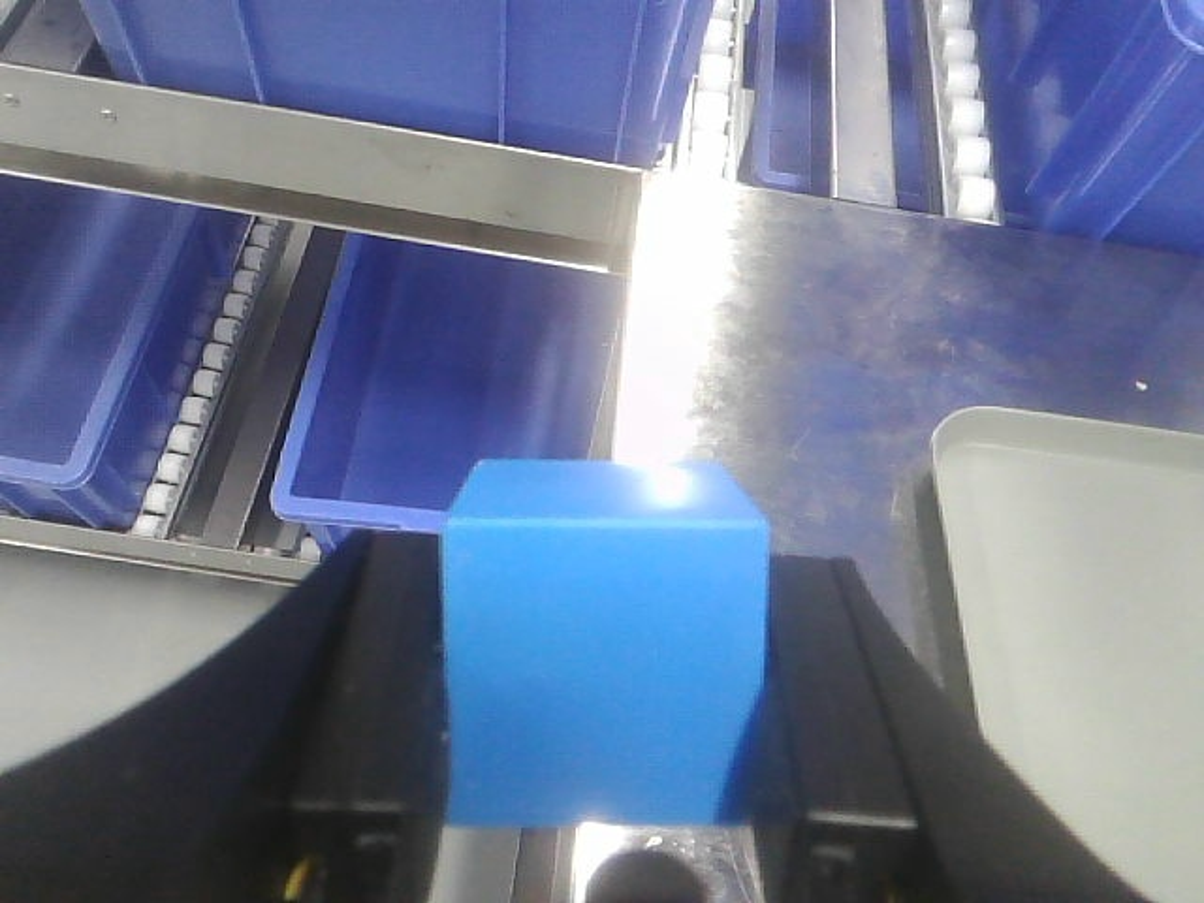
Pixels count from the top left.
<question>Tell me if the blue block would slide into a 2 cm opening without touching the sides.</question>
<answer>no</answer>
<question>Of the two, the shelf rail and the blue block, which is closest to the camera?</question>
<answer>blue block</answer>
